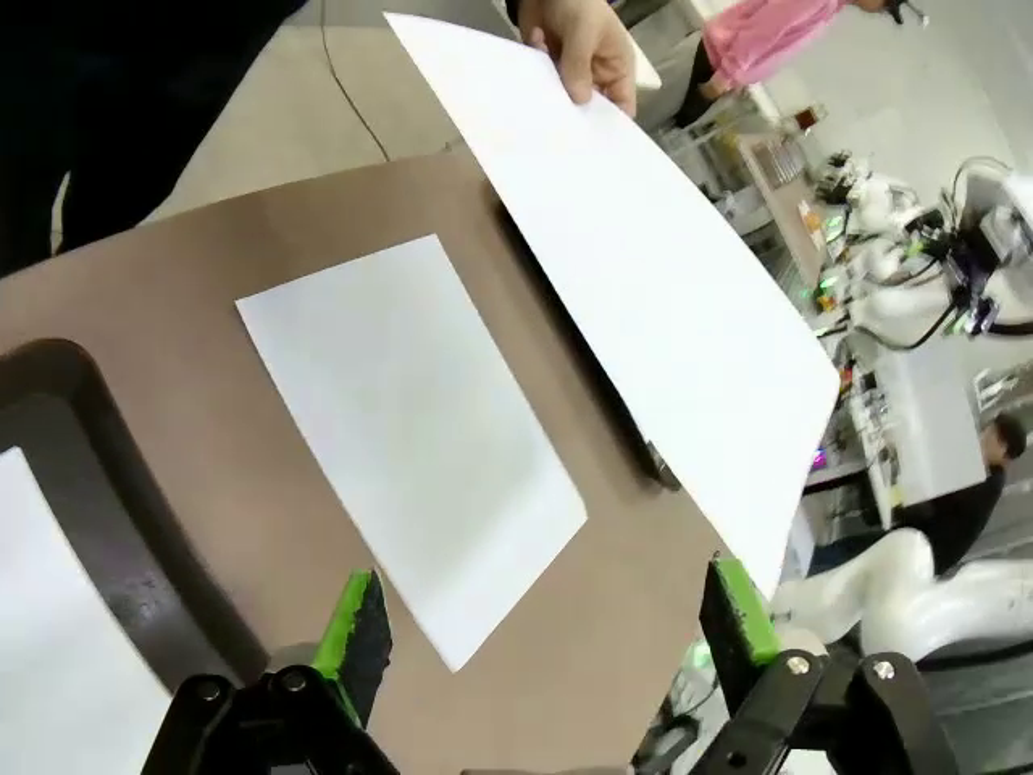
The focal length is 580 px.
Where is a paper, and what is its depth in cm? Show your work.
Location: (417, 423)
Edges: (332, 269), (516, 601)
Size in the image = sqrt((516 - 332)^2 + (601 - 269)^2) = 380 px
Real size ≈ 29.7 cm
Distance from the camera = focal length * real size / size in the image = 580 * 29.7 / 380 = 45.3 cm
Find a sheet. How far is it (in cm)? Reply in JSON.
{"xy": [84, 703], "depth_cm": 20.7}
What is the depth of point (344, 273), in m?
0.425
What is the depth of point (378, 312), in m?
0.437
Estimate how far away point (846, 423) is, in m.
2.139
